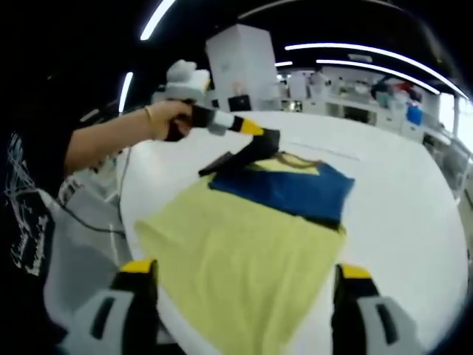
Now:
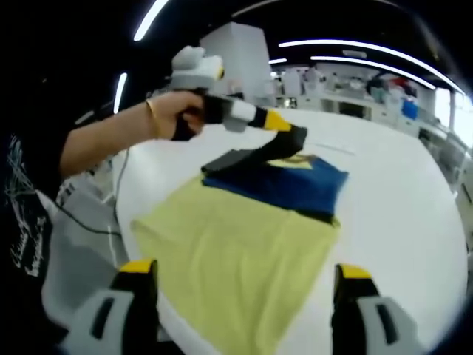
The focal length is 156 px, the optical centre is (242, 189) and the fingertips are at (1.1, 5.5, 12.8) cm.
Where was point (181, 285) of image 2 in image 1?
[186, 286]
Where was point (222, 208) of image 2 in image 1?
[228, 212]
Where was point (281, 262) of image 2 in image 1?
[289, 267]
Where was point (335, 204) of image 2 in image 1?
[341, 211]
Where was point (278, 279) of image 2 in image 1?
[286, 282]
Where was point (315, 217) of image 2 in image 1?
[322, 224]
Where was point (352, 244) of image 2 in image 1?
[358, 250]
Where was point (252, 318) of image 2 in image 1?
[259, 319]
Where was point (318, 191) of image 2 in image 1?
[325, 198]
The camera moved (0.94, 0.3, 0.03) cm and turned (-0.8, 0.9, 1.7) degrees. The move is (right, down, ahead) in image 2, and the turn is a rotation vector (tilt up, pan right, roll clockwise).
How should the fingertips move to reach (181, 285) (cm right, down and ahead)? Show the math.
In image 1: (186, 286)
Lens distortion: too large to triangulate
Depth ~ 17.5 cm
Right of the camera ~ -8.5 cm
Down from the camera ~ 13.3 cm
Offset = (right, down, depth) - fingertips = (-8.5, 13.3, 17.5) - (1.1, 5.5, 12.8) = (-9.6, 7.8, 4.7) cm
Would closing now pinch that exact spot? no
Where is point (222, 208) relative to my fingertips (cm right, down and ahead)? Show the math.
In image 1: (228, 212)
Lens distortion: small
Corrected for the turn = (228, 212) rotated by (0.8, -0.9, -1.7) degrees = (226, 210)
Parallax in x = 226 - 222 = 4 px, too small to triangulate
Depth ~ 28.9 cm
Right of the camera ~ -3.9 cm
Down from the camera ~ 3.6 cm
Offset = (right, down, depth) - fingertips = (-3.9, 3.6, 28.9) - (1.1, 5.5, 12.8) = (-5.0, -1.9, 16.1) cm
Would closing now pinch that exact spot? no
